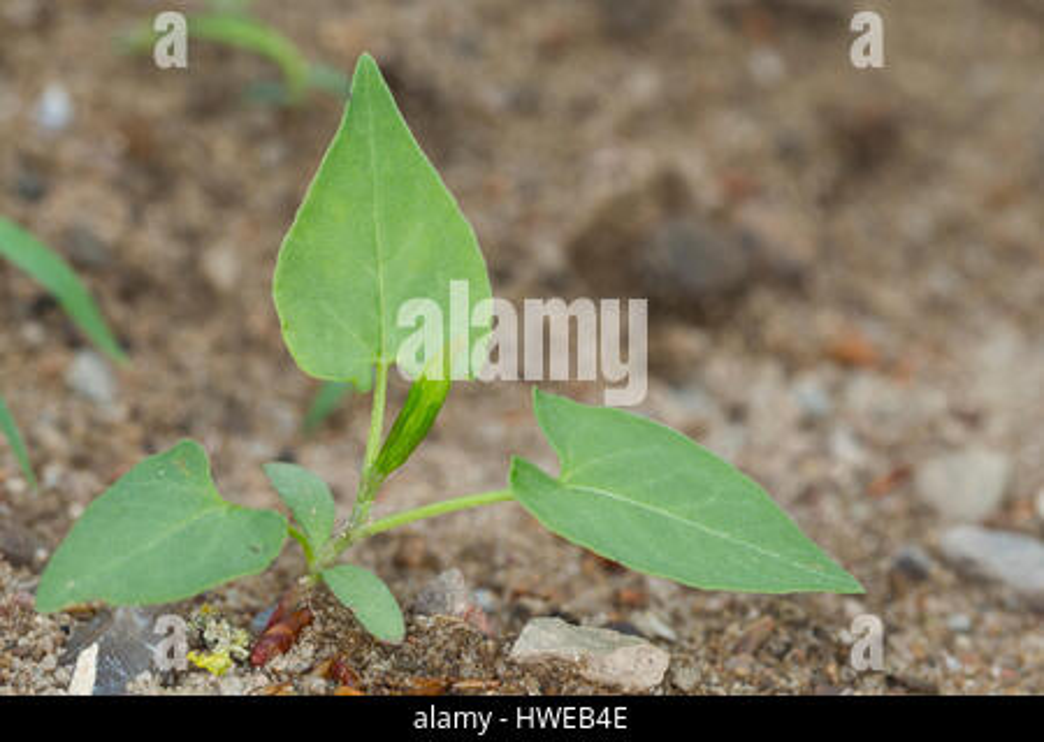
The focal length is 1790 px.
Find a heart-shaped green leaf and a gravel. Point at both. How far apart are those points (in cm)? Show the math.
Heart-shaped green leaf: pixel (664, 504), depth ≈ 15.2 cm
Gravel: pixel (595, 655), depth ≈ 15.9 cm
Offset in the image plane ≈ 1.5 cm
Depth offset = 15.9 − 15.2 = 0.7 cm
Total distance = √(offset in the image plane² + depth offset²) = √(1.5² + 0.7²) = 1.7 cm
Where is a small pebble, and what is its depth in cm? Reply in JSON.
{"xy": [963, 483], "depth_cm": 20.5}
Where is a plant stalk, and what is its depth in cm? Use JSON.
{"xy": [411, 518], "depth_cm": 15.6}
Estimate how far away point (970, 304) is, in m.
0.252
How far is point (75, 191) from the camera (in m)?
0.219
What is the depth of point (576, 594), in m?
0.177
